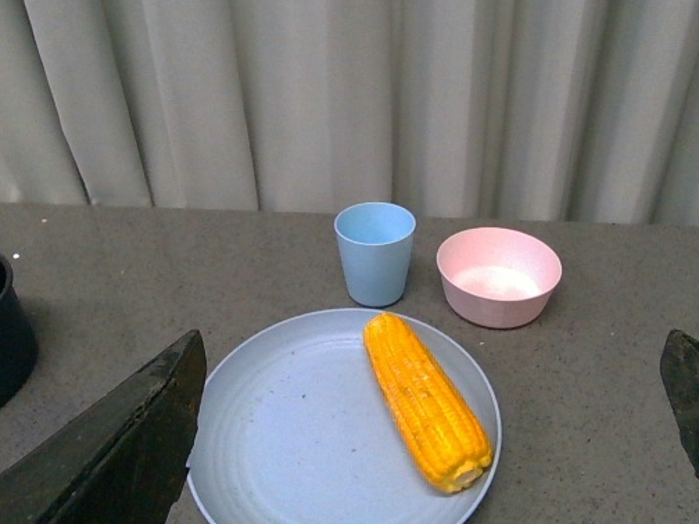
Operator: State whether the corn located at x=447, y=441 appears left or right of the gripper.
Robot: right
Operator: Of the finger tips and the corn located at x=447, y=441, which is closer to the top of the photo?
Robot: the finger tips
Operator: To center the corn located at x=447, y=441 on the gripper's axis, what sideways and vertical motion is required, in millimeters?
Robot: 36 mm to the right, 234 mm down
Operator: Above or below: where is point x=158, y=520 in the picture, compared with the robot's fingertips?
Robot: below
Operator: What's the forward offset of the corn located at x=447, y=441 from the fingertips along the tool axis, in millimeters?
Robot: about 162 mm
